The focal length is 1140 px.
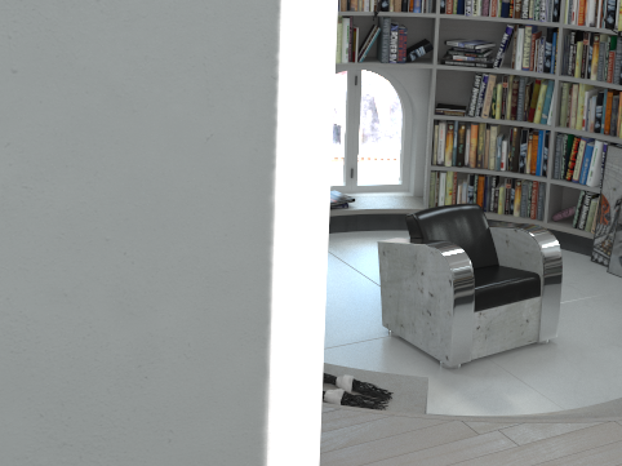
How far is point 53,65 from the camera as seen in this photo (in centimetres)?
259

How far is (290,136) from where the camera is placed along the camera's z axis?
2911mm

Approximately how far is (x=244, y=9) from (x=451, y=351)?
389cm

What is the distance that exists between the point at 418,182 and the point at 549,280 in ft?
8.17

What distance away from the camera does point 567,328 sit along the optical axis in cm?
699

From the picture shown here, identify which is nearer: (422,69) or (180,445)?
(180,445)

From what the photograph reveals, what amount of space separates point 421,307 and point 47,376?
154 inches

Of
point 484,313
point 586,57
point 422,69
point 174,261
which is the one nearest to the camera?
point 174,261

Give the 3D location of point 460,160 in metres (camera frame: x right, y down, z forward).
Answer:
(1.12, -0.54, 8.52)

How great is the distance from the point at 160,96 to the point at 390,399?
8.20ft

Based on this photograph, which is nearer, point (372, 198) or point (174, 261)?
point (174, 261)

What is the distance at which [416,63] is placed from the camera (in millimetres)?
8326

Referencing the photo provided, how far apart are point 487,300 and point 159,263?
12.5ft

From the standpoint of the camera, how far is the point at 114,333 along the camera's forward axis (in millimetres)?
2856

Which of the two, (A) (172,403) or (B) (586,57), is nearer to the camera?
(A) (172,403)

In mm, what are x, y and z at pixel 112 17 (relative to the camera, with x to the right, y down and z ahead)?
(-451, -491, 2611)

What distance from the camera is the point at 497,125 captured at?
332 inches

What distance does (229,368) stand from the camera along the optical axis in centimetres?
303

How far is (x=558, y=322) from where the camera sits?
265 inches

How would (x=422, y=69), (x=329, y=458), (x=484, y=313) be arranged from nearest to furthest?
(x=329, y=458), (x=484, y=313), (x=422, y=69)

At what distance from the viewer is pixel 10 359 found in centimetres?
276

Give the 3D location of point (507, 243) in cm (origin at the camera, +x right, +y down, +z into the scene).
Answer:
(117, 6, 681)

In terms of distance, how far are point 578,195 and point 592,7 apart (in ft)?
4.91
